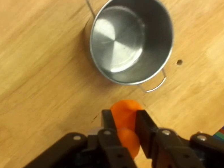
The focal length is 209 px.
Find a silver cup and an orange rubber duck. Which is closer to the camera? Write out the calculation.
Silver cup: pixel (119, 40), depth ≈ 28.6 cm
Orange rubber duck: pixel (128, 141), depth ≈ 15.4 cm
Depths: 15.4 < 28.6
Closer to the camera: orange rubber duck
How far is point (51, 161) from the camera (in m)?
0.099
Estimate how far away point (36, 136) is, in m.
0.308
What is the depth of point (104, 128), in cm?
13.0
